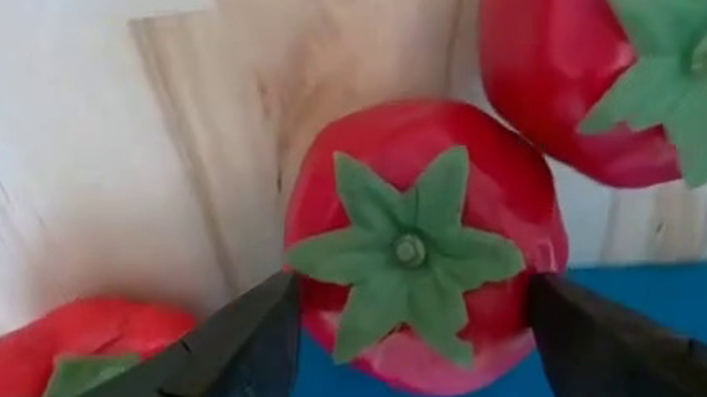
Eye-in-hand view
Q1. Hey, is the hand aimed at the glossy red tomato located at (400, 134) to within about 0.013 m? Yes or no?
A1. No.

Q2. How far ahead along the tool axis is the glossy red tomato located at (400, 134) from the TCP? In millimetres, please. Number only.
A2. 9

